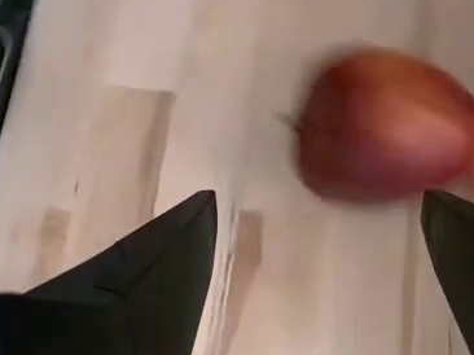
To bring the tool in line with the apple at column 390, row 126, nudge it right.
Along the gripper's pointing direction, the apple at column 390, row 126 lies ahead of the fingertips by 6 cm.
